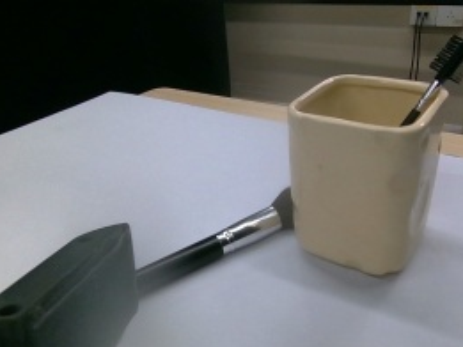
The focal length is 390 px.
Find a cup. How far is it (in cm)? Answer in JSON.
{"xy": [364, 160], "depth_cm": 20.8}
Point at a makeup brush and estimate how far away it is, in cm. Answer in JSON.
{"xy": [270, 220], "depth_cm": 29.5}
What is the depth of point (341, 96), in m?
0.273
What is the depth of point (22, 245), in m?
0.317
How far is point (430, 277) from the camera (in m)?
0.256
